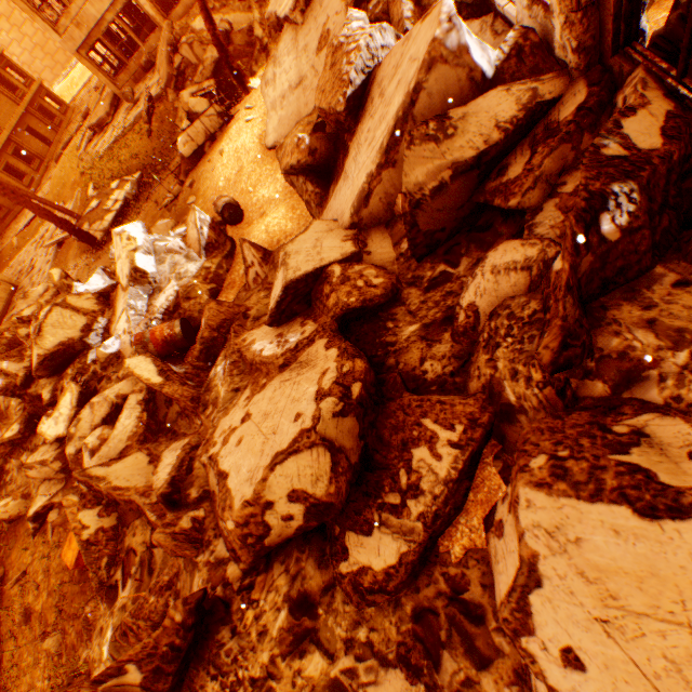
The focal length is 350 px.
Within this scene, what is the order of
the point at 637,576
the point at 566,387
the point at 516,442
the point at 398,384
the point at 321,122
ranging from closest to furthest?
the point at 637,576
the point at 516,442
the point at 566,387
the point at 398,384
the point at 321,122

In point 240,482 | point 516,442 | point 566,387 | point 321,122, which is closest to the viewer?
point 516,442

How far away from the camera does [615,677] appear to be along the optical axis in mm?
1562

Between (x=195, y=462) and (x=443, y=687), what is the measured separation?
2.79 meters

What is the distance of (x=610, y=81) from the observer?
2949 mm

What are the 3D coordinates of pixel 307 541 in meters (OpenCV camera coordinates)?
(-0.34, 1.71, 3.04)

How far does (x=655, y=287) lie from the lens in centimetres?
215

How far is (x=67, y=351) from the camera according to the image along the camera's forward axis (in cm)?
783

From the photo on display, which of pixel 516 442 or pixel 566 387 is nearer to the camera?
pixel 516 442

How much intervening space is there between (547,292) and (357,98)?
4.51 m

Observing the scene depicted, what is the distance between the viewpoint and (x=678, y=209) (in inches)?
91.6

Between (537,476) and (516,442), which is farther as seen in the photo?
(516,442)

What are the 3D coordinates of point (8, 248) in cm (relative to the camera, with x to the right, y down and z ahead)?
(-2719, -787, 2784)

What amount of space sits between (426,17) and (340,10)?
5.03 m

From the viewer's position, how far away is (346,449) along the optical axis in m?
2.71

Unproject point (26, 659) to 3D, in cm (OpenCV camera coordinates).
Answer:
(-534, 523, 579)

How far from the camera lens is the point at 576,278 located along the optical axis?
6.72ft

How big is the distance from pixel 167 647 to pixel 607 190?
4.14 metres

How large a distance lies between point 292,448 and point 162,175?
15852 mm

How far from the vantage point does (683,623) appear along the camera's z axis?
4.88ft

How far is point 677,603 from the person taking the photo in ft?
4.93

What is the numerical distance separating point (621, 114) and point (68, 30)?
2760 cm

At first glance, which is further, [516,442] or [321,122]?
[321,122]
